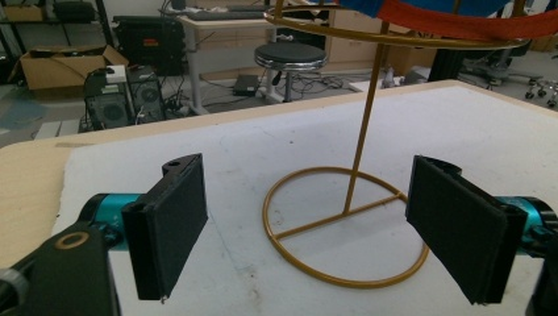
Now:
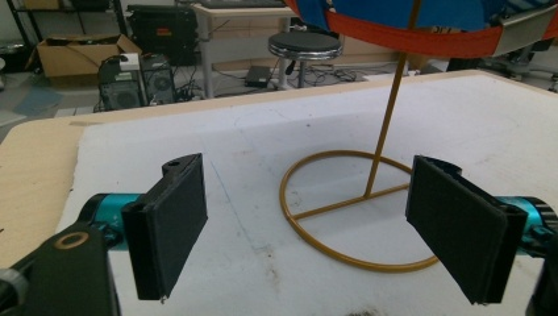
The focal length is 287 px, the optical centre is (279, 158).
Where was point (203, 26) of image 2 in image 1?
[190, 37]
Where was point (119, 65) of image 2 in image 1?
[105, 77]
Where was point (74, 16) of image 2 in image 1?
[58, 28]
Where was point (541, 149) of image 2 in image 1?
[510, 160]
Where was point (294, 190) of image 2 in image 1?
[276, 208]
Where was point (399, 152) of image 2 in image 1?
[378, 166]
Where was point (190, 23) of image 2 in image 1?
[177, 33]
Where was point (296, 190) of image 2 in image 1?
[279, 208]
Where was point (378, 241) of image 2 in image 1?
[355, 258]
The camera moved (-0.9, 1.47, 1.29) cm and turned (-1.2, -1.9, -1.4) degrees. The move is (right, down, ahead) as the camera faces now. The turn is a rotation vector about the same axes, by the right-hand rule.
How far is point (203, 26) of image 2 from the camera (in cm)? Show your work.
Same point in image 1: (190, 37)
Lens distortion: small
Without the rotation = (190, 37) rotated by (1.2, 1.9, 1.4) degrees = (203, 29)
Parallax in y = 29 - 26 = 3 px, too small to triangulate
Estimated depth ≈ 170.1 cm
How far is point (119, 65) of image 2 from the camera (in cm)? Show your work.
Same point in image 1: (105, 77)
Lens distortion: small
Without the rotation = (105, 77) rotated by (1.2, 1.9, 1.4) degrees = (119, 68)
Parallax in y = 68 - 65 = 3 px, too small to triangulate
Estimated depth ≈ 147.4 cm
